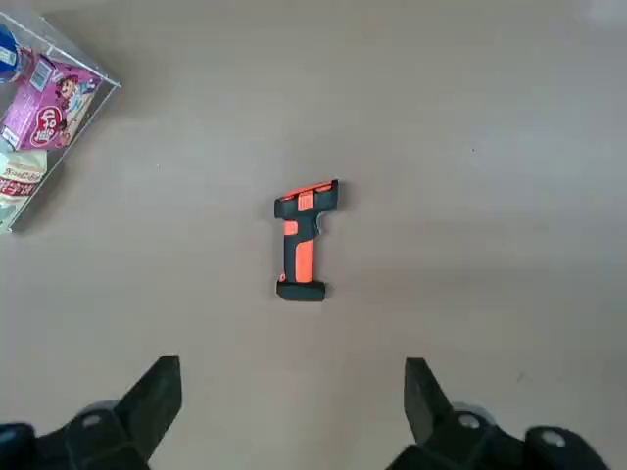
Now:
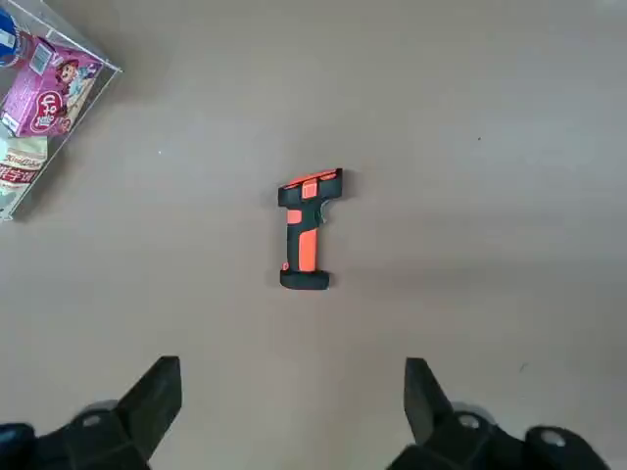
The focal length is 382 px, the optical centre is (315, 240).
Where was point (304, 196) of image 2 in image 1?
[300, 208]
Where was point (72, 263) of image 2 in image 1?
[70, 275]
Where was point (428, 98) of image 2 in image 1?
[422, 110]
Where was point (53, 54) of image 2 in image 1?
[53, 70]
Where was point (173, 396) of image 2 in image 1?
on the gripper
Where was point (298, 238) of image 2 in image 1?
[294, 249]
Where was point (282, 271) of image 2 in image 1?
[279, 282]
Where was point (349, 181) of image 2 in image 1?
[344, 192]
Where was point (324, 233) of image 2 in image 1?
[321, 244]
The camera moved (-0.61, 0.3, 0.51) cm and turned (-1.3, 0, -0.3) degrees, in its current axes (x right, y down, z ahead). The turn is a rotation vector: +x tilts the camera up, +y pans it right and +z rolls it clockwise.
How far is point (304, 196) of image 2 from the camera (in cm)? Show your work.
Match in image 1: (300, 208)
Lens distortion: small
Without the rotation = (300, 208) rotated by (1.3, 0, 0.3) degrees = (300, 199)
Shift in x = 300 - 304 = -4 px, too small to triangulate
Depth ≈ 54.9 cm
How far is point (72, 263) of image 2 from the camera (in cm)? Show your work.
Match in image 1: (70, 275)
Lens distortion: small
Without the rotation = (70, 275) rotated by (1.3, 0, 0.3) degrees = (70, 265)
Shift in x = 70 - 72 = -2 px, too small to triangulate
Depth ≈ 64.1 cm
